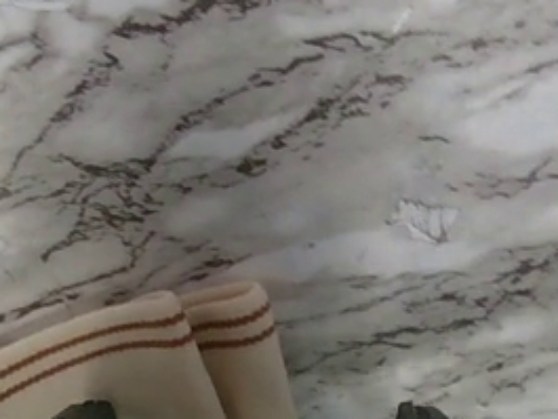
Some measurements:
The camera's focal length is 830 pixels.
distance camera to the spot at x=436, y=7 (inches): 5
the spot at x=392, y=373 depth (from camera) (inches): 6
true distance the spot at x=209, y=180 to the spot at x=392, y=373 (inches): 2
